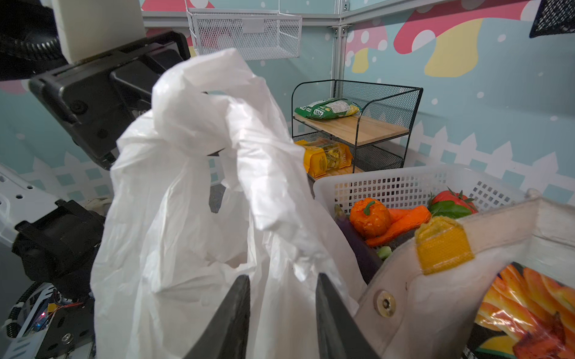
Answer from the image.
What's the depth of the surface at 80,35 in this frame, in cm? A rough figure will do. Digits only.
11
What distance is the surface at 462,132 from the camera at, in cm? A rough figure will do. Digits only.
48
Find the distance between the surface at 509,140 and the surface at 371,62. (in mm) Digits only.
400
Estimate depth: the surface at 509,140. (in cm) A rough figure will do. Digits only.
42
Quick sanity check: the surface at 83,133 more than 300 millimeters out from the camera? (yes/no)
No.
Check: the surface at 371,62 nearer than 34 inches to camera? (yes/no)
Yes.
